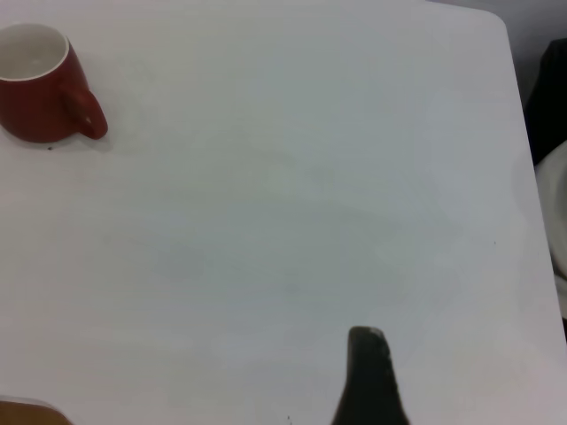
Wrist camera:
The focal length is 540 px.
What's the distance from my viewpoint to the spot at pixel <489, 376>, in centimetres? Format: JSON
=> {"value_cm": 47.4}
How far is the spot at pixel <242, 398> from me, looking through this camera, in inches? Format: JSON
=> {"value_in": 17.6}
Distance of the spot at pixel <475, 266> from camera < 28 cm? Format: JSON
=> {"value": false}
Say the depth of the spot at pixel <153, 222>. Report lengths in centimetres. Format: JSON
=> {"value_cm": 52.6}
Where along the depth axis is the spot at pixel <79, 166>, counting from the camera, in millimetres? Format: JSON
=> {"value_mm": 552}
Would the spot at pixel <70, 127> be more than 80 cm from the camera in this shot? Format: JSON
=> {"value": false}
